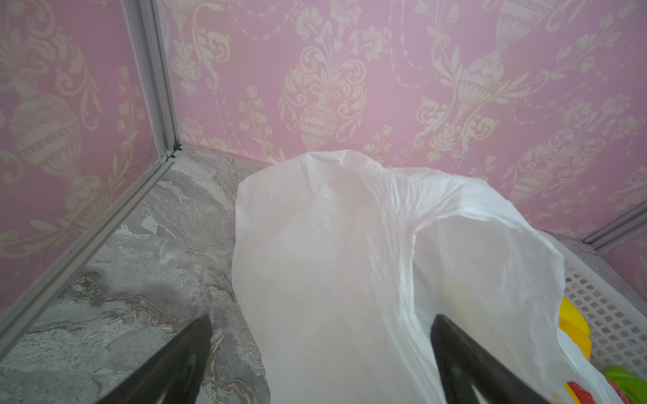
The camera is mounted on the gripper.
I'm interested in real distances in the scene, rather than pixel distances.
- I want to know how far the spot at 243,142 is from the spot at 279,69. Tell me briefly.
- roughly 181 mm
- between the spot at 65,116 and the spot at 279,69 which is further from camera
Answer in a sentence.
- It's the spot at 279,69.
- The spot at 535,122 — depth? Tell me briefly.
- Somewhere near 477 mm.
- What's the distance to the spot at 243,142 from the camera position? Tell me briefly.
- Approximately 539 mm.
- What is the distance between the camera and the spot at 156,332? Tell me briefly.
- About 267 mm from the camera.
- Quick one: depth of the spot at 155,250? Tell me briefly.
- Depth: 333 mm.
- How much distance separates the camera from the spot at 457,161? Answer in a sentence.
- It's about 543 mm away.
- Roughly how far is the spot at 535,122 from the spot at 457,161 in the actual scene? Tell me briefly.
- Approximately 158 mm.
